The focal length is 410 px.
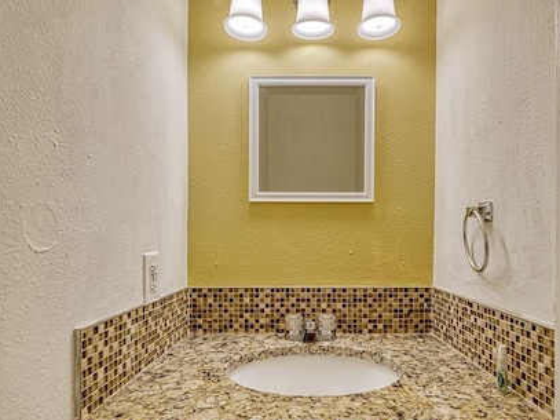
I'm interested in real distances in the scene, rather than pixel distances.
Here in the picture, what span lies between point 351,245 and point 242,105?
24.0 inches

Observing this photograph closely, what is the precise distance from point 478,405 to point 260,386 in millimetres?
563

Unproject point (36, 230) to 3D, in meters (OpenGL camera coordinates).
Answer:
(-0.36, -0.03, -0.64)

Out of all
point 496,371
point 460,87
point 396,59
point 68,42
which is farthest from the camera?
point 396,59

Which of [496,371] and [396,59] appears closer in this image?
[496,371]

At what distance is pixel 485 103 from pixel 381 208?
48 centimetres

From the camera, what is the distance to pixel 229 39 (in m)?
1.45

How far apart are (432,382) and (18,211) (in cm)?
86

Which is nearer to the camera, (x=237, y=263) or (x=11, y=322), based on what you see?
(x=11, y=322)

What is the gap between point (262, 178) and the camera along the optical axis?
4.67 ft

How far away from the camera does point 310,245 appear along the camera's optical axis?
1407 mm

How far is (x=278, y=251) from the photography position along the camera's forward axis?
1.41 metres

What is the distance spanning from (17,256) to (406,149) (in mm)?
1167

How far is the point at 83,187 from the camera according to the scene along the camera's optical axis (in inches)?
30.6

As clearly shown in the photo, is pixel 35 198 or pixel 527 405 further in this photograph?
pixel 527 405

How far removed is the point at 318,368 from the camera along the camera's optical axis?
1180 millimetres

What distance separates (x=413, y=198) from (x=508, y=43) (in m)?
0.59

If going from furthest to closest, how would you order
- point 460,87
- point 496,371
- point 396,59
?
point 396,59 → point 460,87 → point 496,371

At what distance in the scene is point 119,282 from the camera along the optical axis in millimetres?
911

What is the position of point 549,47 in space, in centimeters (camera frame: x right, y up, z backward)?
(51, 30, -76)

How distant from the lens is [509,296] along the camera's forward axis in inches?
34.7

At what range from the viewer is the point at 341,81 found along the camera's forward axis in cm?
142

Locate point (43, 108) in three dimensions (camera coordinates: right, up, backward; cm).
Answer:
(-36, 15, -67)
